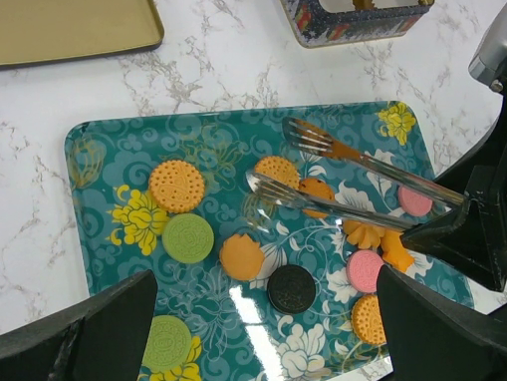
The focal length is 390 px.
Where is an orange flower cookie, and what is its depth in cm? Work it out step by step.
Location: (241, 257)
Opposite edges: (222, 247), (261, 267)
Size in pixels = √((261 - 222)² + (267 - 247)²) = 44 px
Real size ≈ 3.9 cm
Depth = focal length × real size / size in pixels = 390 × 3.9 / 44 = 34.6 cm
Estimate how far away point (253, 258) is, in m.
0.35
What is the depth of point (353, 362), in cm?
36.8
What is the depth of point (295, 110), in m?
0.41
